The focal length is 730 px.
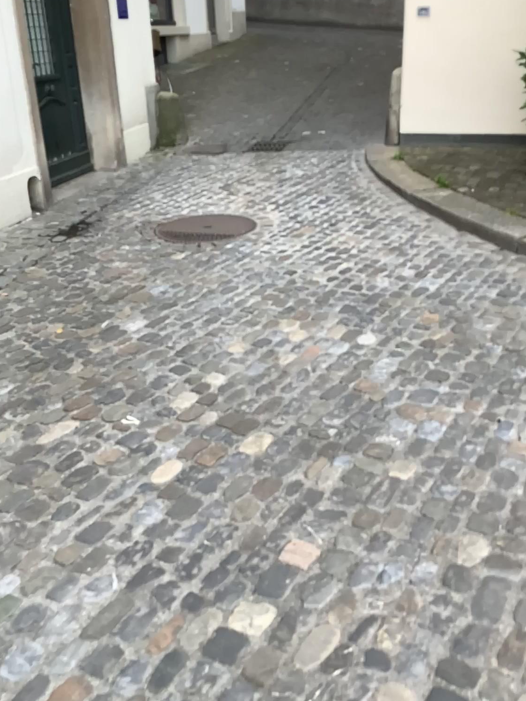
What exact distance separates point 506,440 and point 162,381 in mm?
1391

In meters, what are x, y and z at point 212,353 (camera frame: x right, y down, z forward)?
(-0.23, 0.01, 3.30)

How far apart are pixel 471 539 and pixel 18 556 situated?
1.30 metres

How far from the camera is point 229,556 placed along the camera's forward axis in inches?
81.9

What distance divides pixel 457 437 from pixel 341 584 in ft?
2.80

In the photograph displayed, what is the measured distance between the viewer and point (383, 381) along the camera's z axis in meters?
2.99

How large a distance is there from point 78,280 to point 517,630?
10.7 ft

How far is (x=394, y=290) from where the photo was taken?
3.90 meters

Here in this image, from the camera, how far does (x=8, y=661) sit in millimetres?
1791

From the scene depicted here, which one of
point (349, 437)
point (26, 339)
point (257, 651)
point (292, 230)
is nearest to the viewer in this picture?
point (257, 651)

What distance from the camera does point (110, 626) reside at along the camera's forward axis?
6.15 ft

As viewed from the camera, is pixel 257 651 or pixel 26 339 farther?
pixel 26 339

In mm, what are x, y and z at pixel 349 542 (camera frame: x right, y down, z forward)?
(248, 555, 2110)

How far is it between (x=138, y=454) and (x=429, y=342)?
1.45 meters

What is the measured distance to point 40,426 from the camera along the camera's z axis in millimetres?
2798

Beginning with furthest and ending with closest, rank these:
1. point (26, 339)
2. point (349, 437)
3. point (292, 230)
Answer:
point (292, 230)
point (26, 339)
point (349, 437)

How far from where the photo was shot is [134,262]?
455 cm

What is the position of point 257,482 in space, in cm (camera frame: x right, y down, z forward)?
(-2, 43, 240)

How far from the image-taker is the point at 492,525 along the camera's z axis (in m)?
2.14

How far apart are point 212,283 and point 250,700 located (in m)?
2.74

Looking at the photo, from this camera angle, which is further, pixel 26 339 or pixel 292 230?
pixel 292 230

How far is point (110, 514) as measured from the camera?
2.29m
